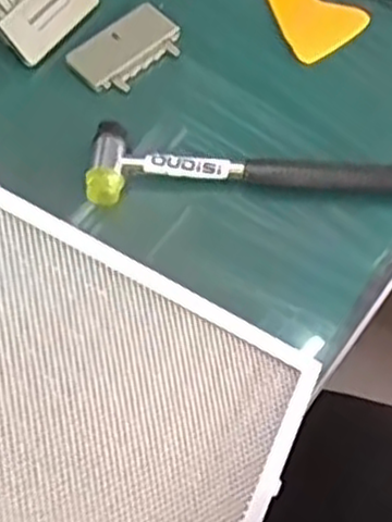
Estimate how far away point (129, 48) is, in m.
0.63
